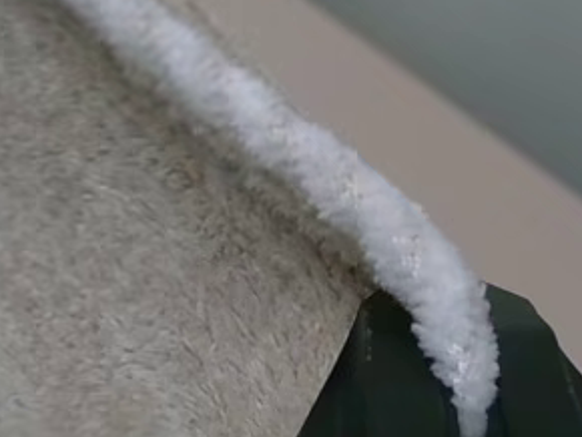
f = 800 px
How much distance separates the camera from the point at 81,363 in millimeters?
Around 126mm
In this image, which is closer: the point at 1,217 or the point at 239,251?
The point at 239,251
How far are the point at 33,197 and the point at 239,251 from each other in millimeters?
Around 39mm
depth of the point at 139,297
(in millimeters)
Around 114mm
What's the z-distance of the point at 33,197 from the camera in millimeters?
Around 121mm
